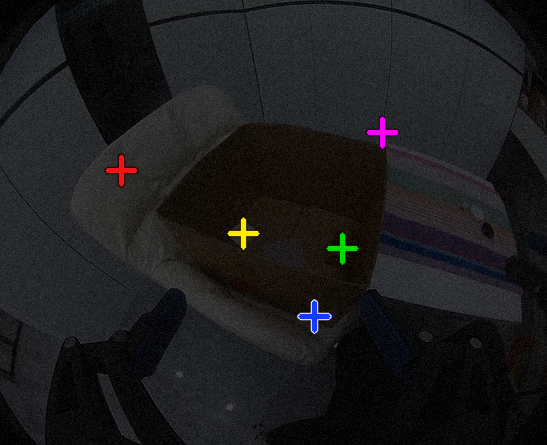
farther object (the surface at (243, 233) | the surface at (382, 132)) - the surface at (382, 132)
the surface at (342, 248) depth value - 38.9 cm
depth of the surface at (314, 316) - 33.9 cm
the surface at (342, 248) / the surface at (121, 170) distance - 47.3 cm
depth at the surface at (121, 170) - 33.5 cm
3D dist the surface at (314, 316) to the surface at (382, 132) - 131.8 cm
